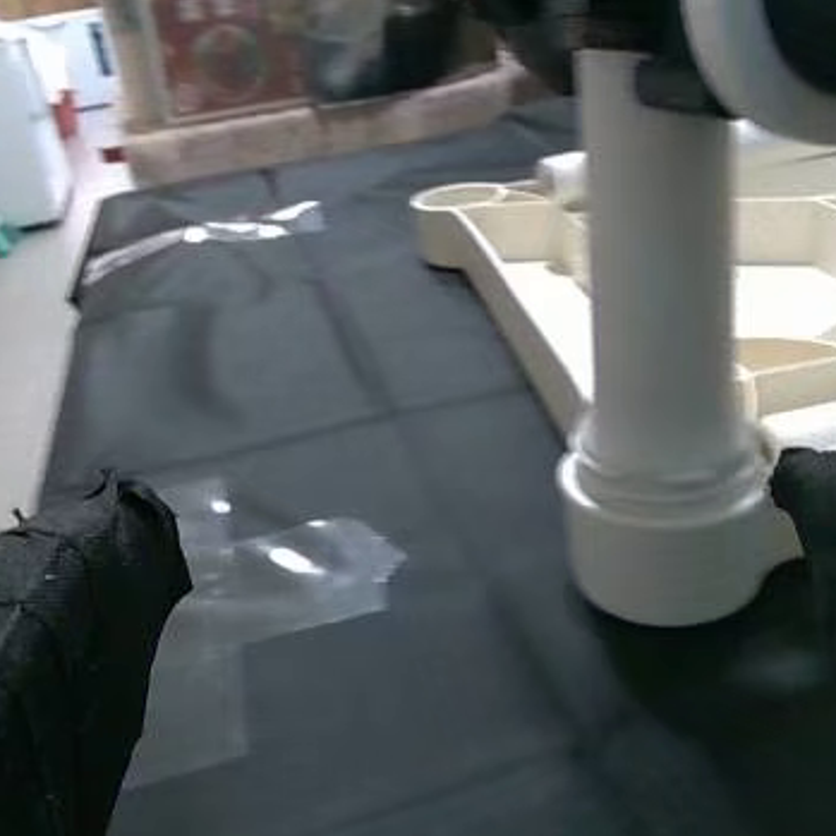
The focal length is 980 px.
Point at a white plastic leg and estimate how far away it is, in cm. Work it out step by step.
Pixel: (679, 532)
Edge pixels: (610, 53), (688, 622)
Span in pixels = sqrt((688 - 610)^2 + (622 - 53)^2) = 574 px
Physical span ≈ 14.9 cm
Depth = focal length * physical span / span in pixels = 980 * 14.9 / 574 = 25.4 cm
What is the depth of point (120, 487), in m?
0.098
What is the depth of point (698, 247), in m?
0.230
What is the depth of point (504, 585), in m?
0.297
